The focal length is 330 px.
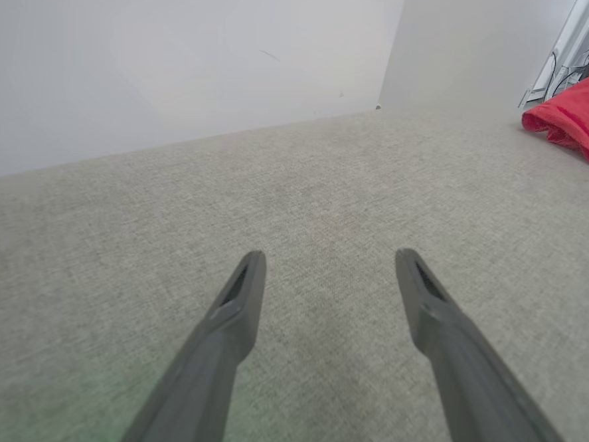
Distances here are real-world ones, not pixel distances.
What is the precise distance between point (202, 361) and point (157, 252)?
99 mm

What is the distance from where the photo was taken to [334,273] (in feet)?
0.49

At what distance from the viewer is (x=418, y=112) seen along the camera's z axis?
1.164 feet

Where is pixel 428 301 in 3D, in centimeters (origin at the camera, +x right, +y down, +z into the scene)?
(3.2, 2.0, 7.7)

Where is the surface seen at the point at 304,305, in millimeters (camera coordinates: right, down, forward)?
(4, 35, 135)

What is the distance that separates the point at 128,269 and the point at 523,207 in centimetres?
23.9

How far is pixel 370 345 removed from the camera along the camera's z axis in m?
0.12

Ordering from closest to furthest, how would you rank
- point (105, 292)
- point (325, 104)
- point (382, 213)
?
1. point (105, 292)
2. point (382, 213)
3. point (325, 104)

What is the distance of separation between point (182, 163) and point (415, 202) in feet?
0.50

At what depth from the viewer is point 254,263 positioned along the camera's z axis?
93mm

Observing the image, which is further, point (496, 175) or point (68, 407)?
point (496, 175)

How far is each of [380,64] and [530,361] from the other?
21.77 inches

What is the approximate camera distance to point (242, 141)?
25.3 cm

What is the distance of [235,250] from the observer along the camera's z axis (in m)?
0.16

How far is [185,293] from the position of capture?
0.451ft

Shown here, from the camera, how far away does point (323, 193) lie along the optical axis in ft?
0.65

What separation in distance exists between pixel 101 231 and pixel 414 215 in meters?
0.17

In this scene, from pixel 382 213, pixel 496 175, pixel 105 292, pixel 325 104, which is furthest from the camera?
pixel 325 104

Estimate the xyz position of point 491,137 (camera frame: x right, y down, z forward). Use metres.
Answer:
(0.203, -0.086, 0.314)

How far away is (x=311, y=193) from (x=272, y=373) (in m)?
0.11

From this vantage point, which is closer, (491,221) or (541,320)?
(541,320)

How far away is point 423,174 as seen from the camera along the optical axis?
0.755ft

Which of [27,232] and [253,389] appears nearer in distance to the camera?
[253,389]
